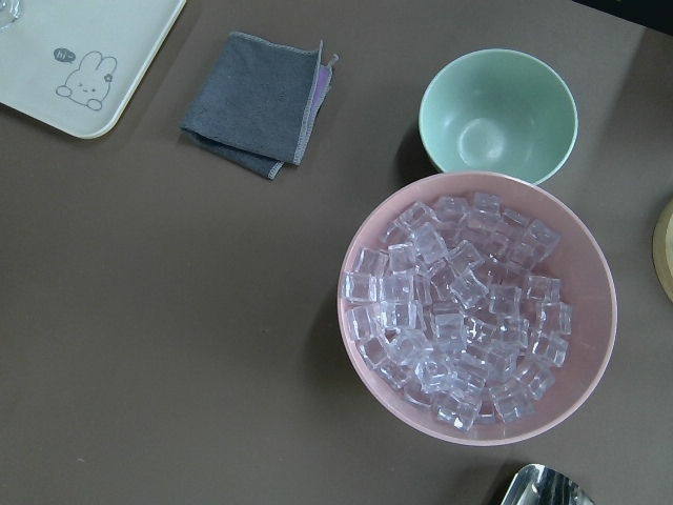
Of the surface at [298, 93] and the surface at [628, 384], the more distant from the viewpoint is the surface at [298, 93].
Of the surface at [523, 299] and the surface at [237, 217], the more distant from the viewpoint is the surface at [237, 217].
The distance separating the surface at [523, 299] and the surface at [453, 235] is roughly 8 cm.
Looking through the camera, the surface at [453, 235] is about 41 cm away.
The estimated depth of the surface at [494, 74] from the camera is 44 cm.
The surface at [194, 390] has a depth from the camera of 45 cm.
